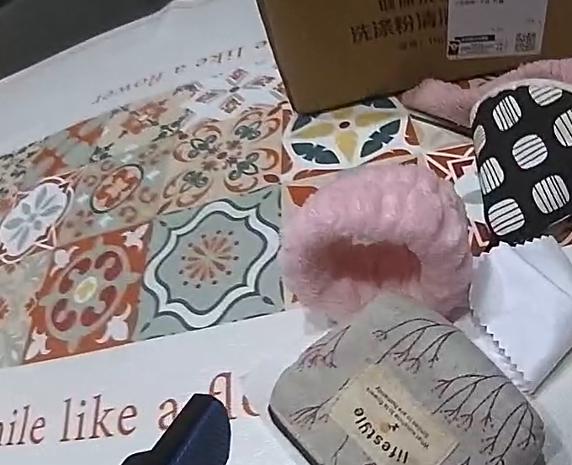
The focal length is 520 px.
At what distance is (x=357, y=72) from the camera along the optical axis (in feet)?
1.138

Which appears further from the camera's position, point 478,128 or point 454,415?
point 478,128

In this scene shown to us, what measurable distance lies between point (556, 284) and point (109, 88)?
19.78 inches

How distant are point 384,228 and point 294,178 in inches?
5.64

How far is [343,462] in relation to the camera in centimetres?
18.1

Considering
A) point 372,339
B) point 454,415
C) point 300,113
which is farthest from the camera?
point 300,113

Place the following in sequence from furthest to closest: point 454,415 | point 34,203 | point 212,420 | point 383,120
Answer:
point 34,203, point 383,120, point 454,415, point 212,420

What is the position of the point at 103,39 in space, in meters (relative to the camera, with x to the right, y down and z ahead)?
(-0.288, -0.285, 0.710)

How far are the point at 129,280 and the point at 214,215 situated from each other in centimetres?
6.8

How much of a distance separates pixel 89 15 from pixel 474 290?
76.9 cm

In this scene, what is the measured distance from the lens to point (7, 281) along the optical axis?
1.173 ft

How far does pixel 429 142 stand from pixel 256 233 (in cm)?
12.1

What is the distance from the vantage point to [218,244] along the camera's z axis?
30.7cm

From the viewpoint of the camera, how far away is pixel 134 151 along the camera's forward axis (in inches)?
16.52

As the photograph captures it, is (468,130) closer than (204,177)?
Yes

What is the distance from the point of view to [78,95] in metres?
0.569

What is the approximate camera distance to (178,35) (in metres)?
0.598

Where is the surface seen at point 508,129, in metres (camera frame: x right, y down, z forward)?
(0.108, -0.053, 0.236)

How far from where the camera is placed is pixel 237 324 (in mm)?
260

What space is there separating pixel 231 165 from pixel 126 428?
19.2cm

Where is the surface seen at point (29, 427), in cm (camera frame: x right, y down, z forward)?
(-15.4, 10.5, 25.7)

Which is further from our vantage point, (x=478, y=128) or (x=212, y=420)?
(x=478, y=128)

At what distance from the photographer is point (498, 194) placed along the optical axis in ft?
0.772
